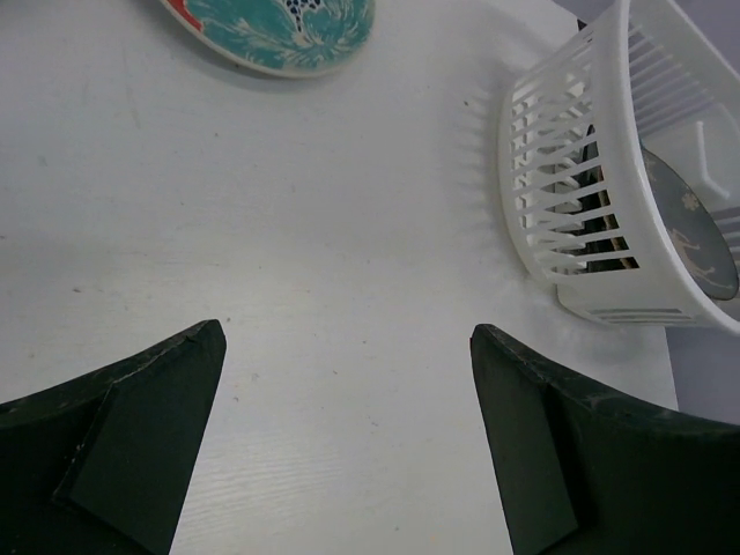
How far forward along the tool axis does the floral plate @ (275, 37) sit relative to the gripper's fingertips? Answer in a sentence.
Projected onto the approach axis, the distance from the fingertips to the floral plate @ (275, 37) comes to 0.302 meters.

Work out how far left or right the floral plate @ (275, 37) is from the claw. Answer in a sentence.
Relative to the jaws, the side-to-side position of the floral plate @ (275, 37) is 0.066 meters to the left.

